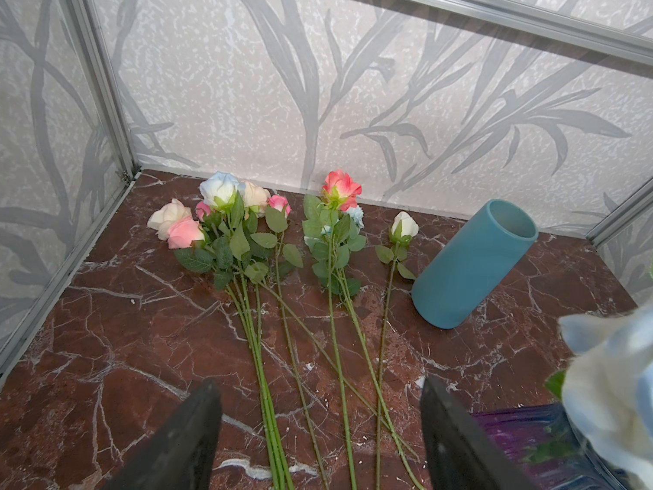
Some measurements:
Someone facing the camera is told to glance toward the teal cylinder vase. With 12 o'clock straight ahead, should they glance nearer 3 o'clock or 9 o'clock?

9 o'clock.

If this photo were printed and then turned round through a full circle, which side would the teal cylinder vase be on, right or left?

Right.

